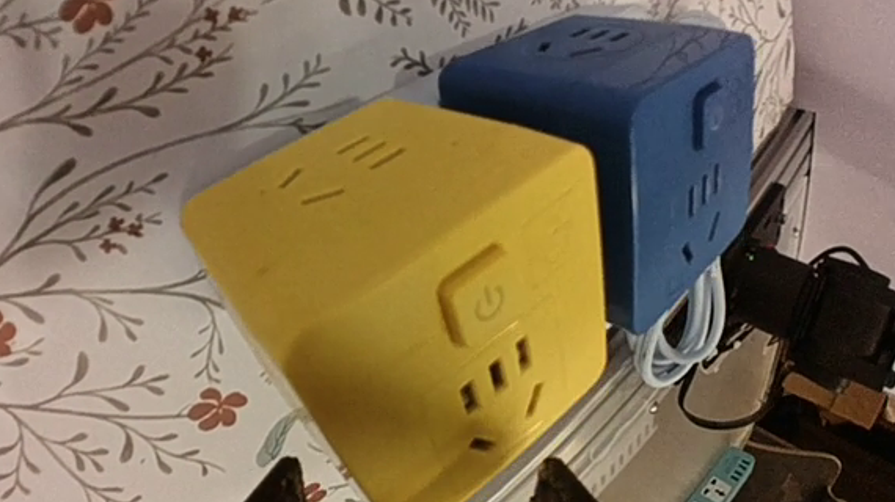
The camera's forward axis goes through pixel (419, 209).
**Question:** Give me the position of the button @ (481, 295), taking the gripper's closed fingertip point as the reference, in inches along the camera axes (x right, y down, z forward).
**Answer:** (0.3, -1.6, -0.7)

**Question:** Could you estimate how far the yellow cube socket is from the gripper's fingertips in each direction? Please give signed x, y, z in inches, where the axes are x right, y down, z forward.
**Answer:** (-0.1, -1.8, -0.9)

